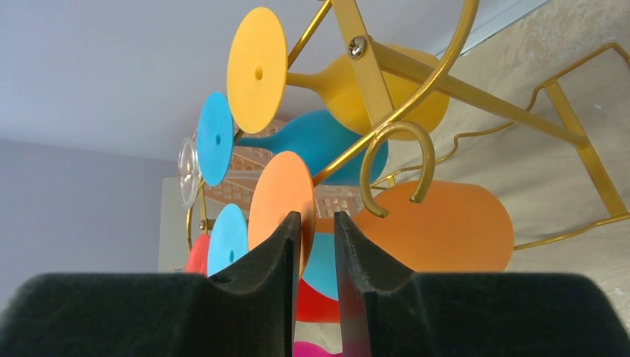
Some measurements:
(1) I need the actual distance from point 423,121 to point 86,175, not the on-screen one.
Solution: 0.819 m
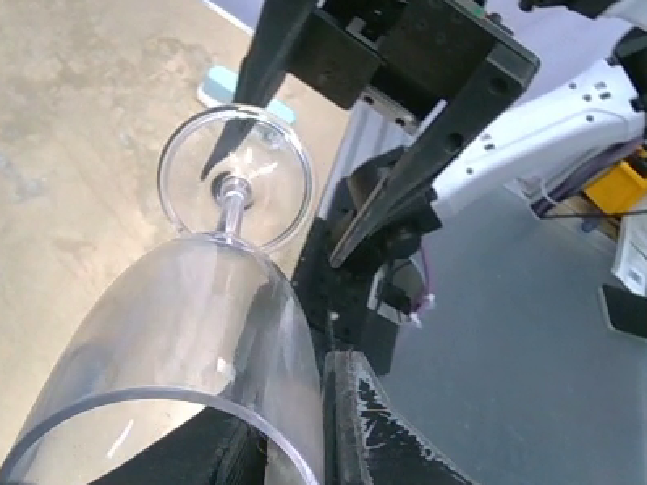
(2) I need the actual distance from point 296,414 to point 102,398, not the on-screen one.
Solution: 0.032 m
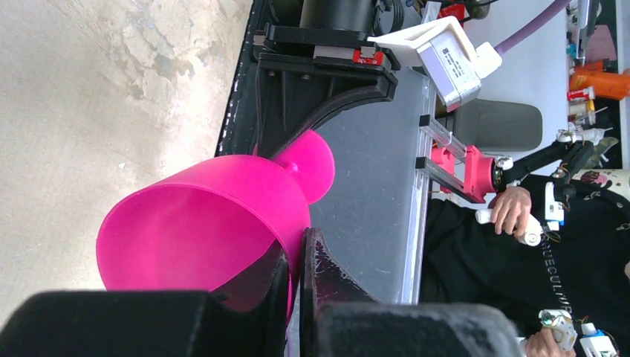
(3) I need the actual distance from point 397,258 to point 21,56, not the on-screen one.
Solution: 0.676 m
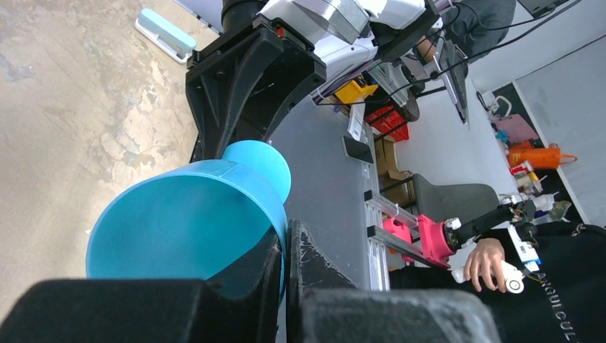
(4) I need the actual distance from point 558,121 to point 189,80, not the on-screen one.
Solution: 3.072 m
